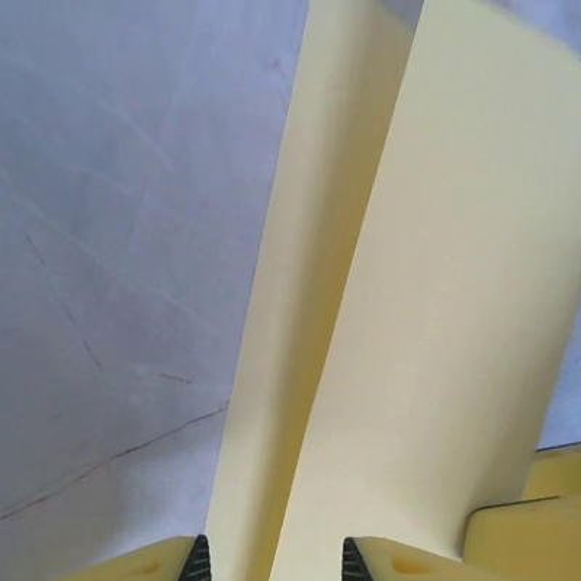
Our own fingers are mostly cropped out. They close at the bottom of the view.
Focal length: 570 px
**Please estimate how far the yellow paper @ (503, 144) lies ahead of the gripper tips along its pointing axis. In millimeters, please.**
61 millimeters

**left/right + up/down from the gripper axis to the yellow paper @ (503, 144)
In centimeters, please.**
Right 4.9 centimeters; up 5.9 centimeters

